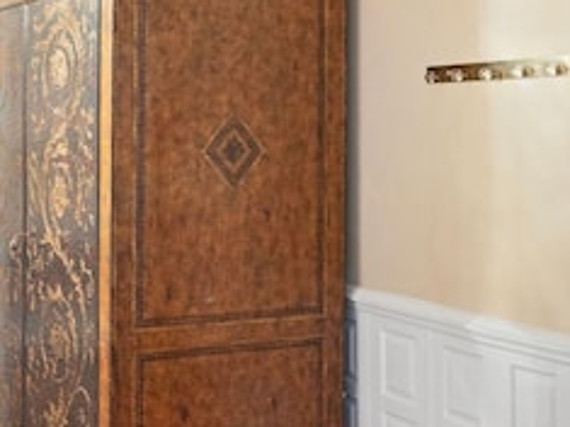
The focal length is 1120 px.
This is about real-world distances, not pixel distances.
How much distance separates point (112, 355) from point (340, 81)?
87cm

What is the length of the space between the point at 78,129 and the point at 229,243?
0.45 m

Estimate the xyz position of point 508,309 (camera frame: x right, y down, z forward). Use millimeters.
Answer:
(454, 201, 2403)

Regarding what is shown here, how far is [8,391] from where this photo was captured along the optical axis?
10.4 ft

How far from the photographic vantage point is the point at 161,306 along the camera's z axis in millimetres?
2529

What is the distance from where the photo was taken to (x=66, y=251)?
273cm

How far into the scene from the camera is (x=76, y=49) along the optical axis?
2659mm

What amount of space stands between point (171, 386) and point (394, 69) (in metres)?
0.91

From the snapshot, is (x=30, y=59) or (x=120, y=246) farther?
(x=30, y=59)

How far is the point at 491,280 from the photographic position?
2.45m

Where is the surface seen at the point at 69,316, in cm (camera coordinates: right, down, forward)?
(-53, 25, 272)

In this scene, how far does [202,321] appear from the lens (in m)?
2.58

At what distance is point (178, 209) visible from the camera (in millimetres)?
2547

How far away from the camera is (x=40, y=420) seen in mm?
2917

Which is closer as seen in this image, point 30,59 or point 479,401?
point 479,401

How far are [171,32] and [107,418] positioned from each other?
876mm

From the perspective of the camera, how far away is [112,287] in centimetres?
247

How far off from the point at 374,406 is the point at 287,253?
443mm

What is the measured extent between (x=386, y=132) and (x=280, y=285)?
1.45 ft

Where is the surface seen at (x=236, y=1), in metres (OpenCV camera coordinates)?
(-0.12, -0.48, 2.62)
